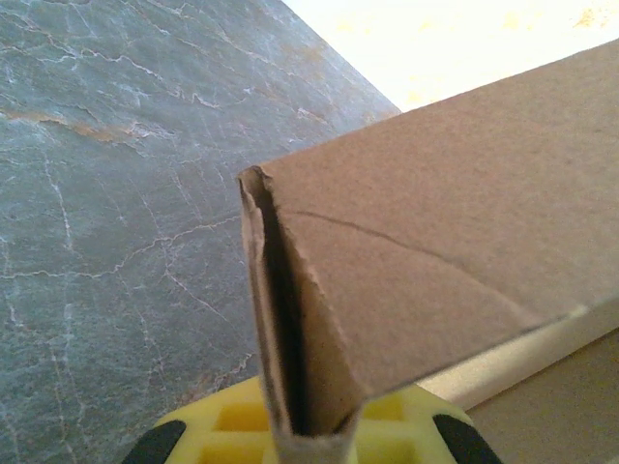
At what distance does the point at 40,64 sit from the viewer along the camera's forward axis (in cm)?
12.9

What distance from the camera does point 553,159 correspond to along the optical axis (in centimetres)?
6.8

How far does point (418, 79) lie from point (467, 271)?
17.89 inches

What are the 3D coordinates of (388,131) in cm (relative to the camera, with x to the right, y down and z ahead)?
(1.7, -2.1, 7.8)

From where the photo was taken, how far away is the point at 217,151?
0.583ft

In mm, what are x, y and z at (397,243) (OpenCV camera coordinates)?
(15, 2, 61)

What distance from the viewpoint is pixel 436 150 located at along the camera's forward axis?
73 millimetres

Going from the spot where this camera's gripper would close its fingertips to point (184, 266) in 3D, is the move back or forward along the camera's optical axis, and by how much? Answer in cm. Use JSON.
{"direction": "forward", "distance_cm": 4.1}

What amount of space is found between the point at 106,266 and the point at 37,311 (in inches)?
0.89

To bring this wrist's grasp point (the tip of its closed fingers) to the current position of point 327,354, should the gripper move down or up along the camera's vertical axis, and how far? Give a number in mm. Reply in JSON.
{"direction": "up", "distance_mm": 17}

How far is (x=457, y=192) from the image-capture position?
0.215 feet

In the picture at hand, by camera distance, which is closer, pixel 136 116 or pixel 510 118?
pixel 510 118

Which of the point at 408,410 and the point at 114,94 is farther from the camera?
the point at 114,94

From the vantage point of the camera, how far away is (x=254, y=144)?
0.668ft

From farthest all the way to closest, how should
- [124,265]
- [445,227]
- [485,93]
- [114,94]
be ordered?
1. [114,94]
2. [124,265]
3. [485,93]
4. [445,227]

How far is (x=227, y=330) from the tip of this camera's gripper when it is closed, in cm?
5.0

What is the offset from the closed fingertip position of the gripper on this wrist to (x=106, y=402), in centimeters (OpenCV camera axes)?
(-5.2, 0.9, 0.4)

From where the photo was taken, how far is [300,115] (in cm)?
26.2

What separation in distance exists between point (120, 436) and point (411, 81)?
463 millimetres

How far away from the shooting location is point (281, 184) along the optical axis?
0.238 feet

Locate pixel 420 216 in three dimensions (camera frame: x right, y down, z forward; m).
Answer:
(0.019, -0.003, 0.063)

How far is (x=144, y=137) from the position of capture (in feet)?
0.488

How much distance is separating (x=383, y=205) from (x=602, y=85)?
0.188 ft

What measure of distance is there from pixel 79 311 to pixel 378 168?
88 millimetres

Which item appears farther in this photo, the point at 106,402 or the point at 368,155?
the point at 106,402

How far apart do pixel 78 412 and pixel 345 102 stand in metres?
0.314

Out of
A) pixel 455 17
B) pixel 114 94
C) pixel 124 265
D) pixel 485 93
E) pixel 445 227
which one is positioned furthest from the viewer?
pixel 455 17
